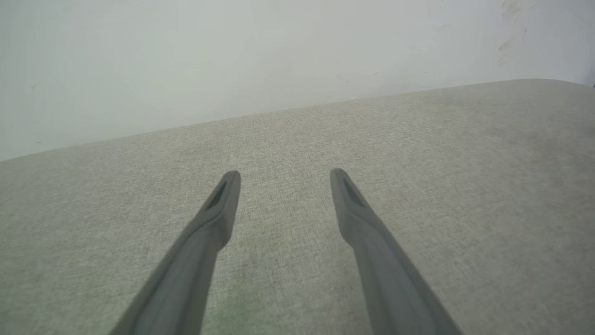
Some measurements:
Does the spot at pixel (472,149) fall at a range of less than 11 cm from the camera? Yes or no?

no

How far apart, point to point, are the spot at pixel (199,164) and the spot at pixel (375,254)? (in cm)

roughly 18.9 cm

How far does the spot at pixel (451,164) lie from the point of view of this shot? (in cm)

roughly 19.2 cm

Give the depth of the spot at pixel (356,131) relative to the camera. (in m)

roughly 0.250 m

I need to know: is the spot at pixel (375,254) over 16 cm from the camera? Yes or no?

no

